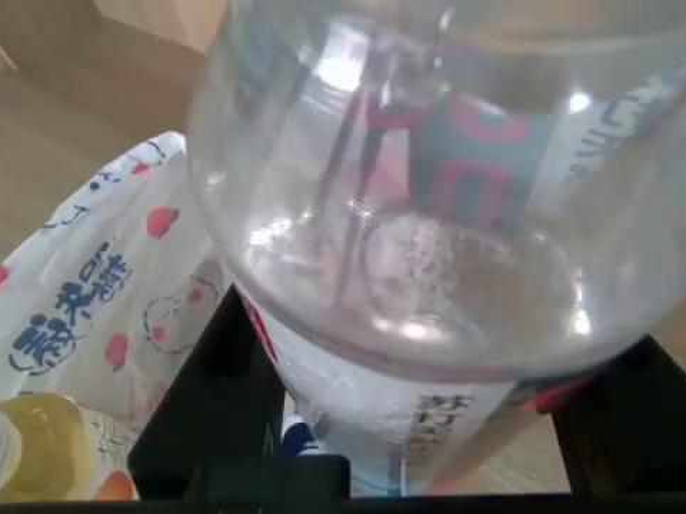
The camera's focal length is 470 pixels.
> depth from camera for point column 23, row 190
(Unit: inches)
20.7in.
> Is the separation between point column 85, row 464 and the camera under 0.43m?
Yes.
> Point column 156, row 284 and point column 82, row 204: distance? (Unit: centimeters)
7.8cm.
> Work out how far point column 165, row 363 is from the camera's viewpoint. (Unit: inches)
14.0in.
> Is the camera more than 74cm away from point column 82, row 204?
No.
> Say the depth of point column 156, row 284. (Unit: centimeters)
35.3cm.
